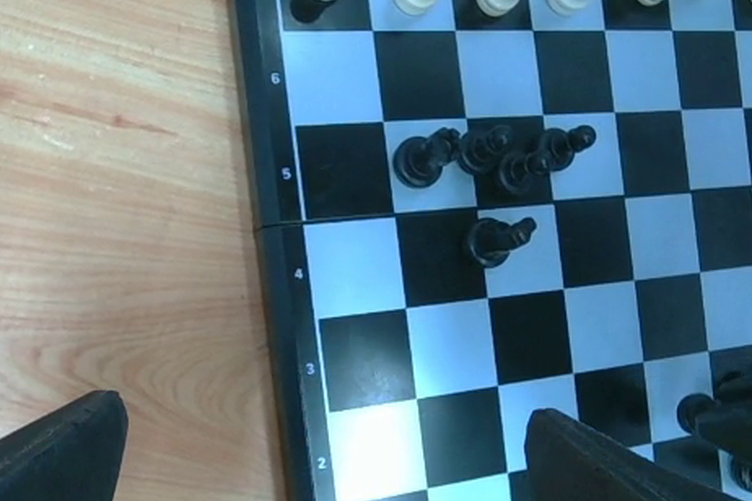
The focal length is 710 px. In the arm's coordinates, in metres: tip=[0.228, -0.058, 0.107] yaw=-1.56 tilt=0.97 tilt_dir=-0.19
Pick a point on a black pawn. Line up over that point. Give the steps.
Black pawn: pixel (492, 236)
Going straight down, the gripper lands at: (246, 399)
Error right in the picture: about 0.078 m
Error up in the picture: about 0.056 m
Picture right, in the arm's axes = (cos(yaw), sin(yaw)) = (cos(-1.56), sin(-1.56)) = (0.011, -1.000)
Picture up, in the arm's axes = (-sin(yaw), cos(yaw)) = (1.000, 0.011)
Move = error right * picture right + error up * picture up = 0.078 * (0.011, -1.000) + 0.056 * (1.000, 0.011) = (0.057, -0.077) m
Goal = tip + move = (0.228, -0.058) + (0.057, -0.077) = (0.285, -0.135) m
Distance to move = sqrt(0.057^2 + (-0.077)^2) = 0.096 m
Lined up before the move (within 0.02 m)? 0.096 >= 0.02, so no
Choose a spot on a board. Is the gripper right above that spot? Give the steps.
Board: pixel (702, 265)
Going straight down, the gripper lands at: (246, 399)
Error right in the picture: about 0.178 m
Error up in the picture: about 0.054 m
Picture right, in the arm's axes = (cos(yaw), sin(yaw)) = (cos(-1.56), sin(-1.56)) = (0.011, -1.000)
Picture up, in the arm's axes = (-sin(yaw), cos(yaw)) = (1.000, 0.011)
Move = error right * picture right + error up * picture up = 0.178 * (0.011, -1.000) + 0.054 * (1.000, 0.011) = (0.056, -0.177) m
Goal = tip + move = (0.228, -0.058) + (0.056, -0.177) = (0.284, -0.235) m
Distance to move = sqrt(0.056^2 + (-0.177)^2) = 0.186 m
Lined up (within 0.02 m)? 0.186 >= 0.02, so no
